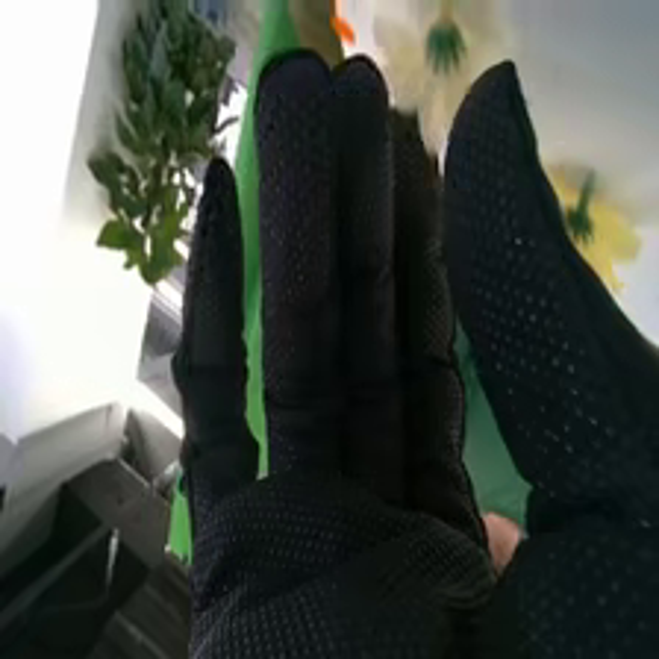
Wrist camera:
1. Can you tell how far the pale flower seen at [445, 45] is from the camera?
0.10 meters.
2. Looking at this photo, what's the depth of the point at [154, 633]?
2.04 meters.
3. If you measured straight from the point at [148, 142] to the pale flower seen at [445, 45] with a ruler, what would you get?
2.67 meters.
4. Between the point at [136, 104] and the point at [154, 633], how far is it?
1.94 meters.
5. Any idea how far the point at [148, 98] is from the point at [169, 201]?
0.44 meters.
6. distance from the point at [133, 210] to the point at [157, 180]?
0.22 meters.
7. Is the point at [136, 104] more than 5 meters from where the picture was taken? Yes or no?
No.
